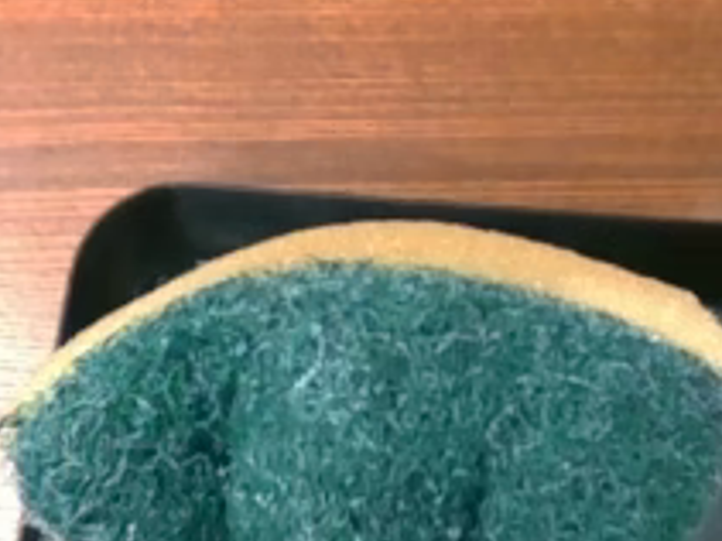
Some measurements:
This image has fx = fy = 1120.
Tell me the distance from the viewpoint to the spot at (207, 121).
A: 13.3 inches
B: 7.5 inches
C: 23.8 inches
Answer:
A
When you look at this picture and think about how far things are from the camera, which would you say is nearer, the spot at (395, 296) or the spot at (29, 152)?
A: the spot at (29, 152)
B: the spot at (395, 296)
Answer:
B
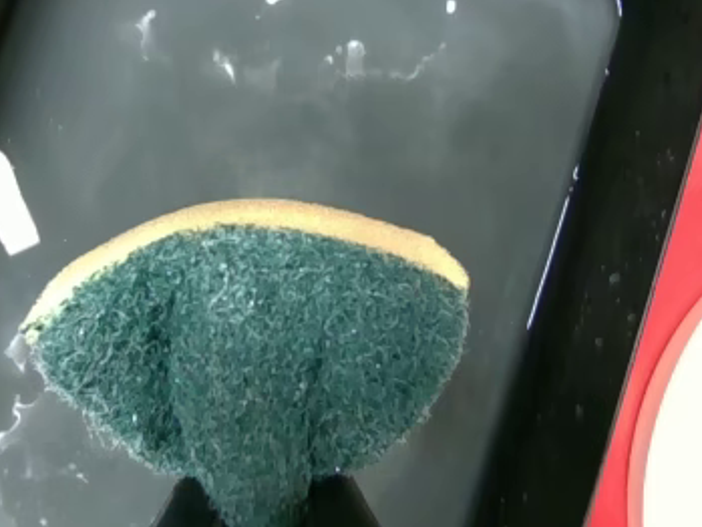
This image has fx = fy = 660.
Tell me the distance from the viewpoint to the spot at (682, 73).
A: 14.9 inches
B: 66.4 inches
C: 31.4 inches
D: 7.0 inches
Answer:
D
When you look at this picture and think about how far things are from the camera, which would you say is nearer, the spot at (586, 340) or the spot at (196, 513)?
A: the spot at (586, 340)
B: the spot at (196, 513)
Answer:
B
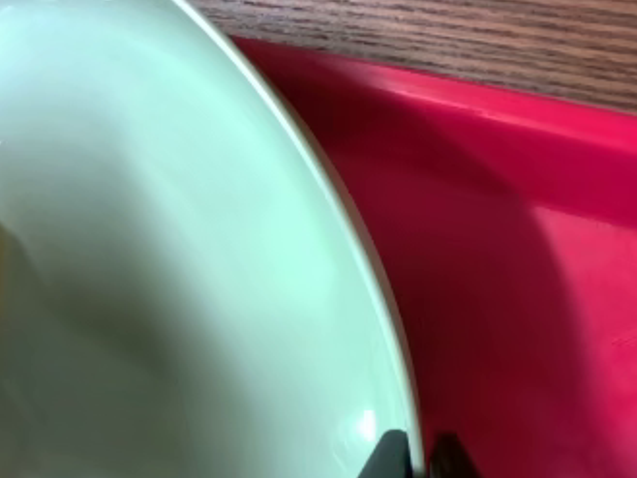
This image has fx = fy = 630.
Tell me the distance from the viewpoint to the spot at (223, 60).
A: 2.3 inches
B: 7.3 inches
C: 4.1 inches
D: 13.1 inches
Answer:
C
